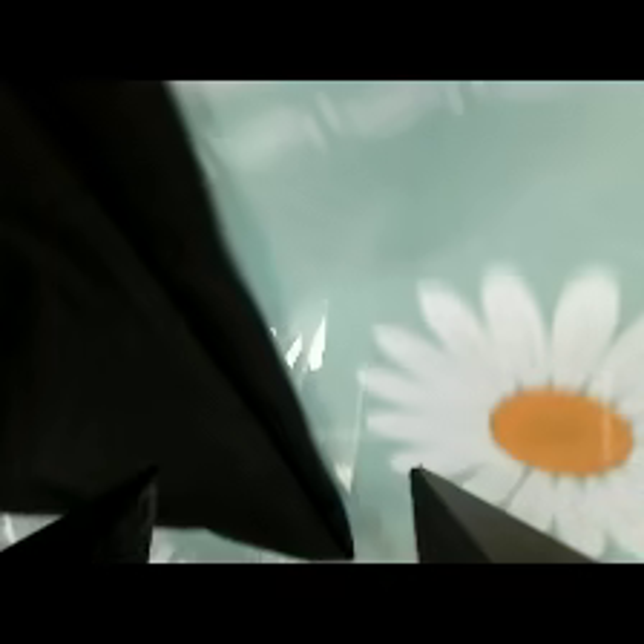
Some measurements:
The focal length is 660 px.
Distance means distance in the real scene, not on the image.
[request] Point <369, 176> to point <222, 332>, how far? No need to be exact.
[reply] 9 cm
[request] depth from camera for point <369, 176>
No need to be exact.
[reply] 19 cm
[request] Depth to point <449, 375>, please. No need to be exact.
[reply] 23 cm
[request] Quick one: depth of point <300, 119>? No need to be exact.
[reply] 19 cm
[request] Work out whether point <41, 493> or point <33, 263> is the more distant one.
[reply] point <41, 493>
